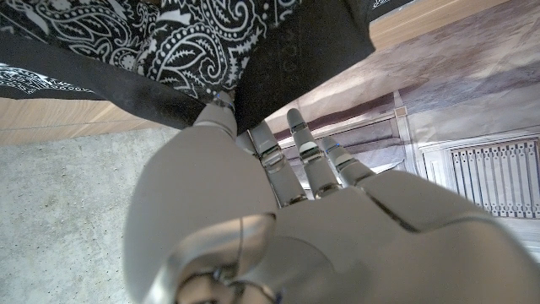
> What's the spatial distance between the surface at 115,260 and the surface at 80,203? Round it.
About 10 inches.
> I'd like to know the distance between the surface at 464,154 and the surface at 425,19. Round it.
About 13 inches.
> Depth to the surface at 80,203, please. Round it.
About 27 inches.
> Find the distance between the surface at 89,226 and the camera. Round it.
About 27 inches.
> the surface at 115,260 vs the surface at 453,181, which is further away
The surface at 115,260.
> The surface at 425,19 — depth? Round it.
About 16 inches.
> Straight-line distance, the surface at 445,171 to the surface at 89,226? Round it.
About 46 inches.
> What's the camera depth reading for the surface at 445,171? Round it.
About 20 inches.
